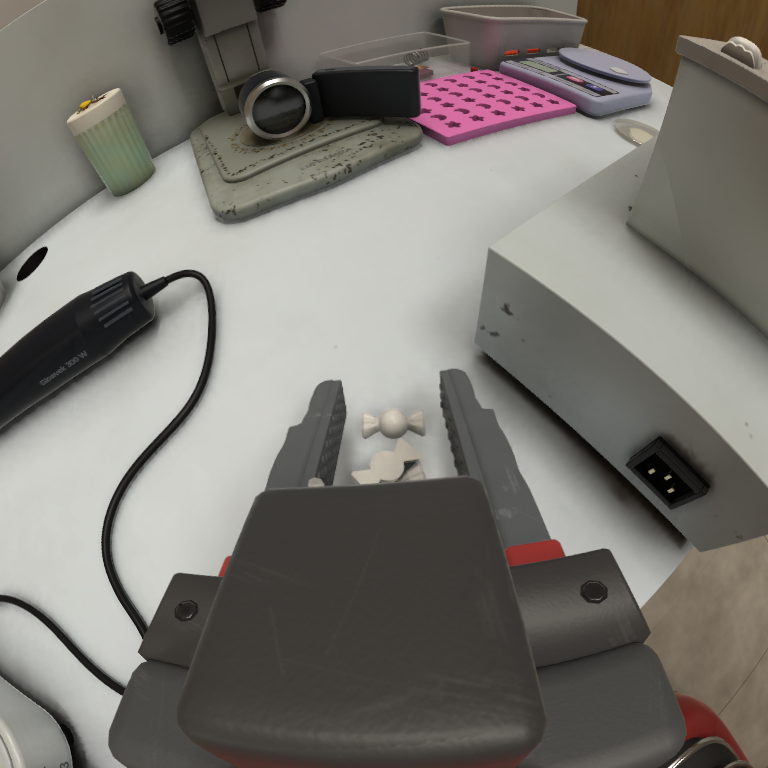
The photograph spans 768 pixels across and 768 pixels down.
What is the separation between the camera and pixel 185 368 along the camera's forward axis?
0.721 feet

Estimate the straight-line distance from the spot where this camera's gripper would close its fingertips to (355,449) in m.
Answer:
0.037

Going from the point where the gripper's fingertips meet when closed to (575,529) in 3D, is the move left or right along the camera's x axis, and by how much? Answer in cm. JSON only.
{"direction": "right", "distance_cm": 8.3}

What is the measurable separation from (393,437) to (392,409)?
13 mm

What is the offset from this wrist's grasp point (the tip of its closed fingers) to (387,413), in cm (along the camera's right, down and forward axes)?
(-0.2, 1.0, 1.6)

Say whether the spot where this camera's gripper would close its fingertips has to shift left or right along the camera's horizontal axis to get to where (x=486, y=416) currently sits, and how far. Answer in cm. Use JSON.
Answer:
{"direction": "right", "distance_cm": 2.9}

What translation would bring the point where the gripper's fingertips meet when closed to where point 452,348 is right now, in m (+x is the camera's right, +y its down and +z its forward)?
(0.033, -0.023, 0.039)

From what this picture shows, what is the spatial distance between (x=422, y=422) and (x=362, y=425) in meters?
0.028

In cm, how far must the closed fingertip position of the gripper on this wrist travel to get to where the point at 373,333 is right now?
5.9

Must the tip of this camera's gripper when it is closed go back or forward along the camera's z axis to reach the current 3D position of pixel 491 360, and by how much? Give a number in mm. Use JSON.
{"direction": "forward", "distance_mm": 34}

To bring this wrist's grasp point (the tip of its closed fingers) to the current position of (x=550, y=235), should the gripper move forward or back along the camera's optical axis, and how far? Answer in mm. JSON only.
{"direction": "back", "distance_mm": 29}

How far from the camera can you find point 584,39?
1.057 metres

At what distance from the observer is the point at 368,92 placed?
0.946 ft

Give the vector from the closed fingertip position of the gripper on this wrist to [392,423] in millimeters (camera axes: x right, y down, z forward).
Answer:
(0, 15, 13)

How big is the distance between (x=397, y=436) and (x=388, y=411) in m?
0.013

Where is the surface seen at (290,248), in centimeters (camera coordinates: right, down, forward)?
(-6.6, -9.5, 26.1)

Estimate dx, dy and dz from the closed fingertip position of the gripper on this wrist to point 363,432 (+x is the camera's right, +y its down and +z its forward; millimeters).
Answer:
(-13, 19, 17)

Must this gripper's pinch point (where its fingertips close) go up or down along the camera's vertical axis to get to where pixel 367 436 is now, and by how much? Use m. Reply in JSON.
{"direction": "down", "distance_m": 0.021}

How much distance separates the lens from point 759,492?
87 mm

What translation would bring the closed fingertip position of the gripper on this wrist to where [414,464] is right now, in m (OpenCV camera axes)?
(0.010, 0.033, 0.008)
